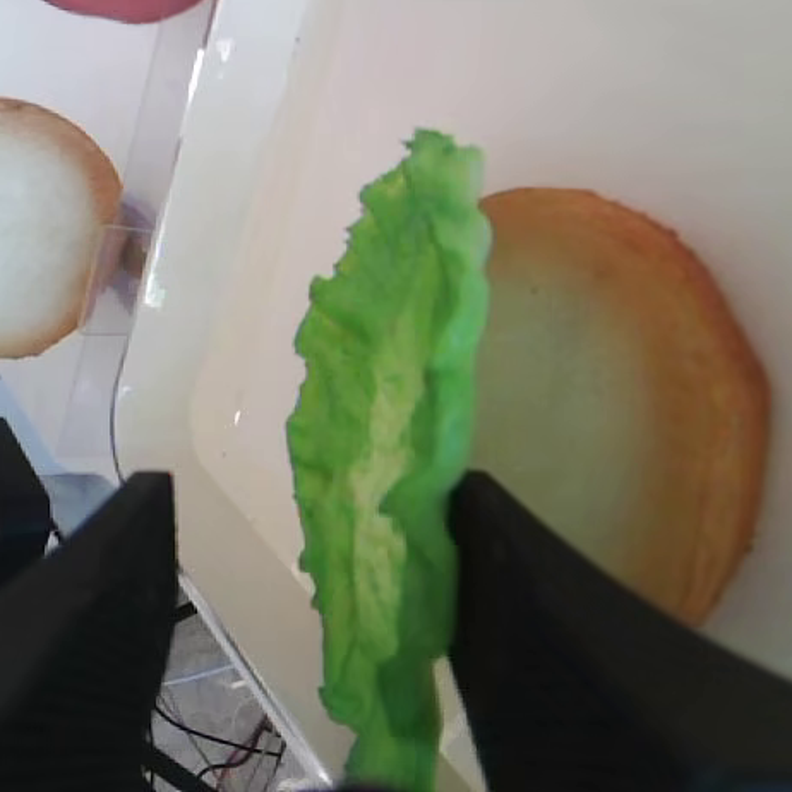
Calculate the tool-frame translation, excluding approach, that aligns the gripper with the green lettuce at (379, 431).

right 0.010 m; up 0.021 m

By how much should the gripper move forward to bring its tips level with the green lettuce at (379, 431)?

approximately 0.007 m

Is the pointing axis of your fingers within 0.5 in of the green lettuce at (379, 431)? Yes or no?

no

